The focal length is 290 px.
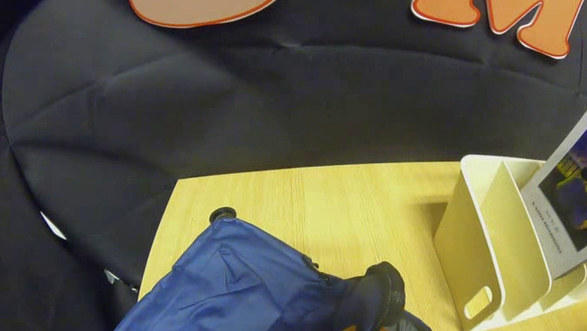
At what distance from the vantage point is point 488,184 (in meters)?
0.388

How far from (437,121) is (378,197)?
22.3cm

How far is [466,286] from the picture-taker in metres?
0.305

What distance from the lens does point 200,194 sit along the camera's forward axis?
2.024 ft

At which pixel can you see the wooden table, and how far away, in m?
(344,204), 0.548 m

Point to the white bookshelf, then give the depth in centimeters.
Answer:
(487, 248), 26.6 centimeters

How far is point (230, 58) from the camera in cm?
43.2

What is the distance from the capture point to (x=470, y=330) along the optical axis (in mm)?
269

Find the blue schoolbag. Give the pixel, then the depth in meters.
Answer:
[221, 320], 0.272 meters

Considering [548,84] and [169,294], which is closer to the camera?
[169,294]

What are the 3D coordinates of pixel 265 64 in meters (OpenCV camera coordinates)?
(-0.055, -0.191, 0.442)

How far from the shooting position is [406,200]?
0.537 m

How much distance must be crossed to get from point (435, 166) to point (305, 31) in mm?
469

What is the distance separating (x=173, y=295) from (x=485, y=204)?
0.515 metres

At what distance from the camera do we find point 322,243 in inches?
18.62

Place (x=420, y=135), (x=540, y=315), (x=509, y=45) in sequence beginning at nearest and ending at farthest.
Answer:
(x=540, y=315) → (x=509, y=45) → (x=420, y=135)

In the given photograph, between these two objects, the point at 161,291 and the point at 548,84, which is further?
the point at 548,84

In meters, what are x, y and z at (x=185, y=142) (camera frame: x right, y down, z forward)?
(-0.227, -0.062, 0.558)

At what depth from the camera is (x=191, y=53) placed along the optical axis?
420mm

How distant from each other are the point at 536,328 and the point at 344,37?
24.65 inches
